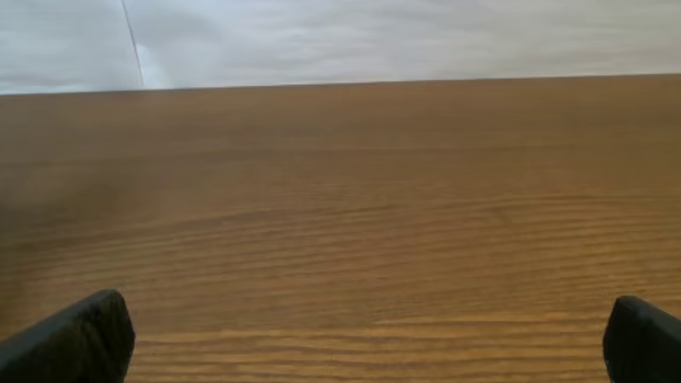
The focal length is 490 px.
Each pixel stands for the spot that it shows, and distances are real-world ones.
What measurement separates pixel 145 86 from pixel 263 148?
0.751 ft

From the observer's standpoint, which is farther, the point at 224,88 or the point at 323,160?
the point at 224,88

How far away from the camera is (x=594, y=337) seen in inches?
11.64

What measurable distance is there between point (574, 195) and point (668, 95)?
26.8 centimetres

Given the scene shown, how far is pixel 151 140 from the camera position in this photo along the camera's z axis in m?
0.514

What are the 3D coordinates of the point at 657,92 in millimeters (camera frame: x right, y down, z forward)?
(380, -118, 563)

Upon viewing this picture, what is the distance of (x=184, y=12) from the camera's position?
1.867 feet

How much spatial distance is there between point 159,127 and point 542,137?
404 millimetres

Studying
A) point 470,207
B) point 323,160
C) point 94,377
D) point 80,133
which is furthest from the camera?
point 80,133

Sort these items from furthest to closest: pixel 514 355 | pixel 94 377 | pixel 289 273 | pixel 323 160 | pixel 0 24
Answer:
pixel 0 24 > pixel 323 160 > pixel 289 273 > pixel 514 355 > pixel 94 377

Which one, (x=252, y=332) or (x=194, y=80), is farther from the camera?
(x=194, y=80)

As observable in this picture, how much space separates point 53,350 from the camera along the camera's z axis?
8.1 centimetres

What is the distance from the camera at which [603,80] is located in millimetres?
595

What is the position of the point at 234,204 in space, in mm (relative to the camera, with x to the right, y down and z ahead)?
(-88, 10, 422)

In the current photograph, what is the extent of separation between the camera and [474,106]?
0.551 m

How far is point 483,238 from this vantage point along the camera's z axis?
371mm

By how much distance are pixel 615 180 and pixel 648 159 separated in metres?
0.057

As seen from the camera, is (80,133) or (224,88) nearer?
(80,133)

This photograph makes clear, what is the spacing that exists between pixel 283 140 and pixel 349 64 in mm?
162

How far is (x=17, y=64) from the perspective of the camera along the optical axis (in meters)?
0.606

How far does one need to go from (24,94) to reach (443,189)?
534 mm

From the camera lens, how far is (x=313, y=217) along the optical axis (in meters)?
0.402

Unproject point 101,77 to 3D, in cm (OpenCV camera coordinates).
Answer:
(-29.4, -14.1, 61.7)
